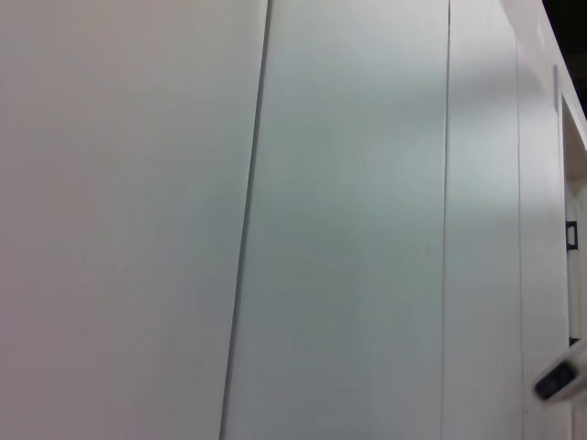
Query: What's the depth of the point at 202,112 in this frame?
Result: Roughly 34.9 cm from the viewpoint.
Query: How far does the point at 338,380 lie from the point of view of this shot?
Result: 47.3 cm.
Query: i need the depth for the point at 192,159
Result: The depth is 34.1 cm.
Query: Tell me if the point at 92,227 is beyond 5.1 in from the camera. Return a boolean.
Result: true
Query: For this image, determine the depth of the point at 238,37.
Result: I'd say 38.0 cm.
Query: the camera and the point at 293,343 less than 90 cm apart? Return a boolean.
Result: true
